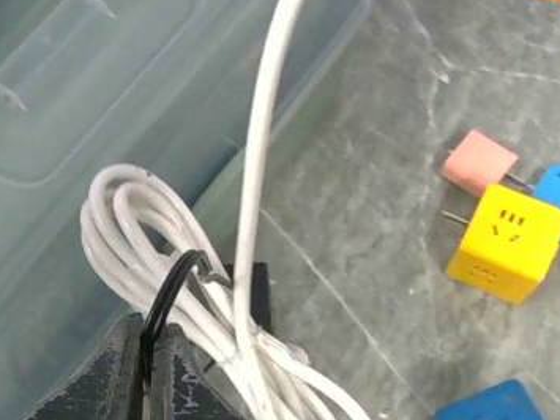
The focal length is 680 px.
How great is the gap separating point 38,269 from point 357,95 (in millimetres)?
367

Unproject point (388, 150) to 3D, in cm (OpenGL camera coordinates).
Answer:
(8.9, 4.9, -60.2)

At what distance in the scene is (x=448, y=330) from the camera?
21.04 inches

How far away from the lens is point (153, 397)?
0.315 feet

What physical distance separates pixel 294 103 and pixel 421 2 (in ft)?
0.806

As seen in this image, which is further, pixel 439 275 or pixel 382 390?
pixel 439 275

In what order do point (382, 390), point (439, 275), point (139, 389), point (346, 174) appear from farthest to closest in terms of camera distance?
1. point (346, 174)
2. point (439, 275)
3. point (382, 390)
4. point (139, 389)

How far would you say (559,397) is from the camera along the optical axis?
0.513 meters

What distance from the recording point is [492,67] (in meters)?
0.638

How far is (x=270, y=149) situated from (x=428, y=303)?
0.567ft

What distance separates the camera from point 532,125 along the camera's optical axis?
2.007 ft

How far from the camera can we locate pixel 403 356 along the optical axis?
0.526m

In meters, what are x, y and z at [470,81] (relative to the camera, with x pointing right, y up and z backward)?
(0.163, 0.111, -0.632)

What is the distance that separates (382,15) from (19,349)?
463 mm

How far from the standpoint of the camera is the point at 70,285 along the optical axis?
37.7cm

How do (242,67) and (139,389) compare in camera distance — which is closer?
(139,389)

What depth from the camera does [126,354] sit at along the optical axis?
113mm

